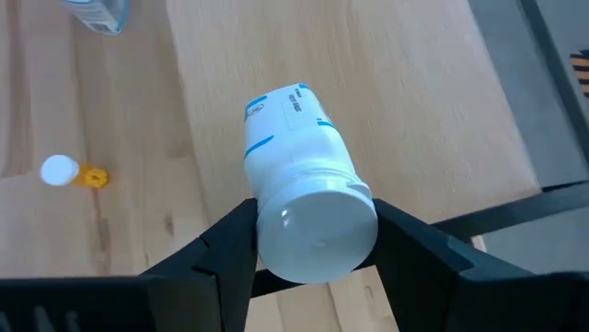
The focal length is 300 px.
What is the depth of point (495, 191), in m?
0.18
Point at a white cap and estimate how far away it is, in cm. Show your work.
Location: (60, 169)
Opposite edges: (43, 163), (73, 178)
Size in the image = √((73 - 43)² + (178 - 163)²) = 34 px
Actual size ≈ 2.8 cm
Distance = focal length · actual size / size in the image = 300 · 2.8 / 34 = 24.7 cm
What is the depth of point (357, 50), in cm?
19.1
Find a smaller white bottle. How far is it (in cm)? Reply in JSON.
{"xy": [103, 14], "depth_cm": 30.8}
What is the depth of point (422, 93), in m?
0.19
